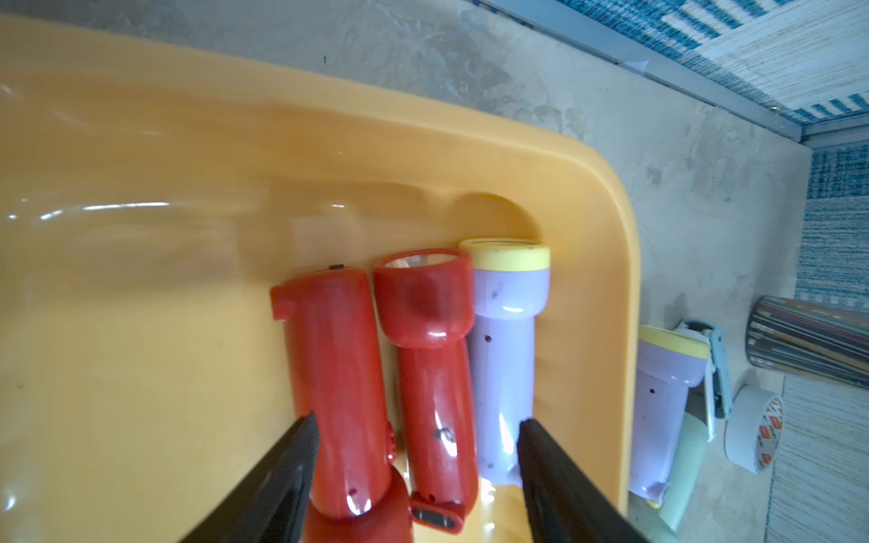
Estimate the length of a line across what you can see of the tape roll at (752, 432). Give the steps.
Real size ≈ 9.1 cm
Edge pixels: (742, 467), (765, 389)
Size in pixels = √((765 − 742)² + (467 − 389)²) = 81 px
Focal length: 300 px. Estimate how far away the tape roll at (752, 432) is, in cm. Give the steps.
Distance from the camera = focal length × real size / size in pixels = 300 × 9.1 / 81 = 33.7 cm
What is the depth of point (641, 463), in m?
0.246
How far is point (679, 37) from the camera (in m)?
0.249
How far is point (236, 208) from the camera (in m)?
0.118
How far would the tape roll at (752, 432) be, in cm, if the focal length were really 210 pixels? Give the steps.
Distance from the camera = focal length × real size / size in pixels = 210 × 9.1 / 81 = 23.6 cm
